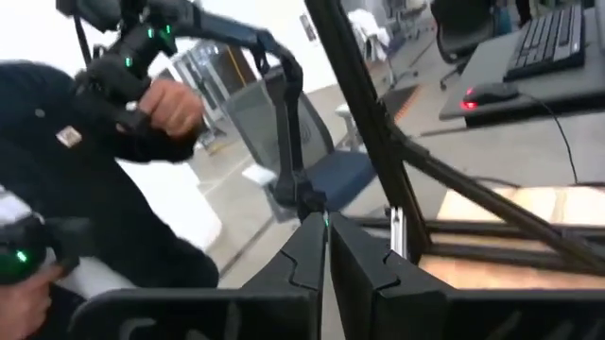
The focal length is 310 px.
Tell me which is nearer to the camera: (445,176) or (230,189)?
(445,176)

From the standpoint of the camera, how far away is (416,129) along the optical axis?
113.11 inches

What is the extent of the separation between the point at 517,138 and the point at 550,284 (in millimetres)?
2152

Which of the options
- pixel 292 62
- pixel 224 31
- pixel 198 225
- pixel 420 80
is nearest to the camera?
pixel 224 31

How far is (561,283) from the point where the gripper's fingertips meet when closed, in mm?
460

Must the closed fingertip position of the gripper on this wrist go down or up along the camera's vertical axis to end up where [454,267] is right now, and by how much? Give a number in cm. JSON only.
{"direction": "down", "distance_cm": 13.7}

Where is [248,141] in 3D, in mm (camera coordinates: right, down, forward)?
(-270, -162, 1614)

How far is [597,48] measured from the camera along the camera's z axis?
2.378 ft

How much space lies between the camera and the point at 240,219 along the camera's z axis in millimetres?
2874

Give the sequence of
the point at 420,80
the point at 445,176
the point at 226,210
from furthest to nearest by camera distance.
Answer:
1. the point at 420,80
2. the point at 226,210
3. the point at 445,176

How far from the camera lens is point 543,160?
72.74 inches

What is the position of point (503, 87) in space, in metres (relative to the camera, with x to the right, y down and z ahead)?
(0.508, -0.211, 0.752)

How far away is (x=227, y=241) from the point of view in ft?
8.61

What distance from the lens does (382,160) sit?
1.490ft

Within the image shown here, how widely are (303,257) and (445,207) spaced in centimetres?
60.5

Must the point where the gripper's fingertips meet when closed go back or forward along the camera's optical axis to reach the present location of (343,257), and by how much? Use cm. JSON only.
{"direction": "back", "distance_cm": 2.4}

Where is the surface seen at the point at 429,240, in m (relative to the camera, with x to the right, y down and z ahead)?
(0.228, 0.120, 0.531)

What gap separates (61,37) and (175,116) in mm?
2481

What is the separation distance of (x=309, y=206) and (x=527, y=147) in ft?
6.67

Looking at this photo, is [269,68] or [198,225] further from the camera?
[198,225]

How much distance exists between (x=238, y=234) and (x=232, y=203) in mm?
694

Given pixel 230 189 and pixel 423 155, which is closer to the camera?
pixel 423 155

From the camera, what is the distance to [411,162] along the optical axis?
1.445ft

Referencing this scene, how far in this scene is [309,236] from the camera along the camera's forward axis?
8.3 centimetres

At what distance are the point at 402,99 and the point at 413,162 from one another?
11.590ft

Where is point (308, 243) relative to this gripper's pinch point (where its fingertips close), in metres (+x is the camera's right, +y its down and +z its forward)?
(-0.008, 0.000, -0.030)

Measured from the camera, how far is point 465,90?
865 mm
